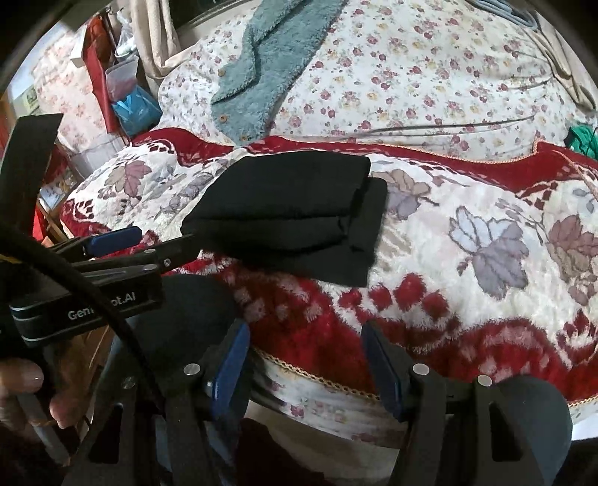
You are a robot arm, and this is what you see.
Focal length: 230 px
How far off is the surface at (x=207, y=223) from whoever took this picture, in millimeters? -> 241
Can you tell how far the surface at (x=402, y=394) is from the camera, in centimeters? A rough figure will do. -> 6
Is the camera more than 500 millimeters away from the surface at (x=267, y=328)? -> nope
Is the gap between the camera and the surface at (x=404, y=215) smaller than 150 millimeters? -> nope
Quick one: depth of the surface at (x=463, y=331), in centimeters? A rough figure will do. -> 17
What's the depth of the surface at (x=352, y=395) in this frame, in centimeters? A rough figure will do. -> 19
